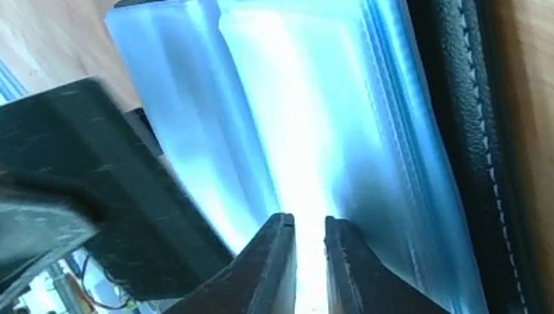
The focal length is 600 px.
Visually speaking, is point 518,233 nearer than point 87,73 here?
Yes

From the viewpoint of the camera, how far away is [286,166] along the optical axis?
15.3cm

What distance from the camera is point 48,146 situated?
17.3cm

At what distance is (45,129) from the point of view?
0.168m

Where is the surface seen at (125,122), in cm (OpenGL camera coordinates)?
(-3.9, 0.9, -15.8)

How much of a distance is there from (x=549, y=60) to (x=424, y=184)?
3.4 centimetres

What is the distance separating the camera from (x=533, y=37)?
0.088m

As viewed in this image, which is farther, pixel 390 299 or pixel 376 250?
pixel 376 250

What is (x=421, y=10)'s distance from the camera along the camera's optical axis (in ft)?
0.325

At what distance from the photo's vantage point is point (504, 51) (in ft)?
0.309

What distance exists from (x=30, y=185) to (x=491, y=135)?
14.1cm

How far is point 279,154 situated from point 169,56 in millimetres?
59

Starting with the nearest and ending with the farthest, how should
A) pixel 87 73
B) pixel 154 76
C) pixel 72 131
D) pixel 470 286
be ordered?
1. pixel 470 286
2. pixel 72 131
3. pixel 154 76
4. pixel 87 73

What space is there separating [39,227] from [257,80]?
0.088m

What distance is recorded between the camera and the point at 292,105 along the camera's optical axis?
5.37 inches

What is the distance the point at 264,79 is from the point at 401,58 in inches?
1.83

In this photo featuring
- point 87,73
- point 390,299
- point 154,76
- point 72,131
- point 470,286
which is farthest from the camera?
point 87,73

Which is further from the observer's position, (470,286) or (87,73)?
(87,73)

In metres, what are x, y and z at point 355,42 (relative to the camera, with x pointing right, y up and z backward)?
(0.014, 0.020, -0.107)

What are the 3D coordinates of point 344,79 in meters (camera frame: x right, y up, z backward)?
(0.013, 0.015, -0.115)

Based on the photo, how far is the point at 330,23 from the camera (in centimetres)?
11.0

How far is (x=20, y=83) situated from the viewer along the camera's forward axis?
0.564 metres
